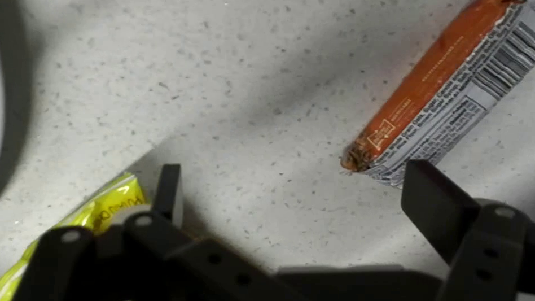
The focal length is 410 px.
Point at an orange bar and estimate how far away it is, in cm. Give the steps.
Pixel: (446, 88)
Endpoints: (423, 54), (486, 115)
Size in the image = √((486 - 423)² + (115 - 54)²) = 88 px
True size ≈ 4.2 cm
Depth = focal length × true size / size in the image = 410 × 4.2 / 88 = 19.6 cm
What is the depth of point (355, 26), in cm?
19.9
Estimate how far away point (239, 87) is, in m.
0.206
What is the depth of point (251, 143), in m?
0.224
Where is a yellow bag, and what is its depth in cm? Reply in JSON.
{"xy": [99, 209], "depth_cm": 20.3}
